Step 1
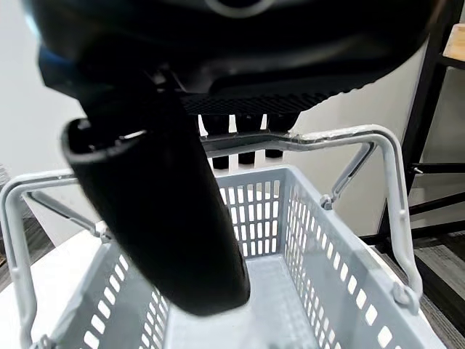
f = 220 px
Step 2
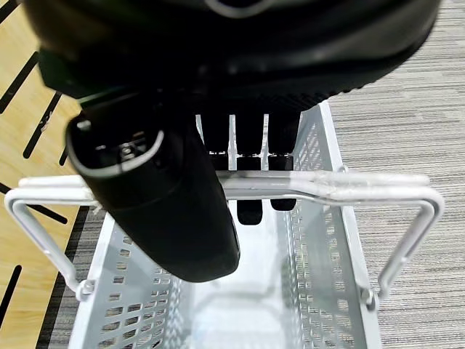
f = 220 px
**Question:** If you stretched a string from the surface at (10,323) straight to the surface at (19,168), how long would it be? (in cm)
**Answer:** 29.8

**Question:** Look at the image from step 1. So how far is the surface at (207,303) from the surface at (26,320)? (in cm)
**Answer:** 15.2

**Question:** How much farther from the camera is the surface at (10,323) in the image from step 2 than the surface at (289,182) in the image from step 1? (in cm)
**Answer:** 6.4

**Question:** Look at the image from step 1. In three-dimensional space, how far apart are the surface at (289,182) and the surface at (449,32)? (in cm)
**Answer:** 57.1

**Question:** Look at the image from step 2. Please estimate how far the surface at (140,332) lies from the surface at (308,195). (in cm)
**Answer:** 28.9

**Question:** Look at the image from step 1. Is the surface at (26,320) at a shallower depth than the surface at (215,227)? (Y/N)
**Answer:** N

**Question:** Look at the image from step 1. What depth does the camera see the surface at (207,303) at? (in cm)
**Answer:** 7.5

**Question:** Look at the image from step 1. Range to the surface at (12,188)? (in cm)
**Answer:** 12.7

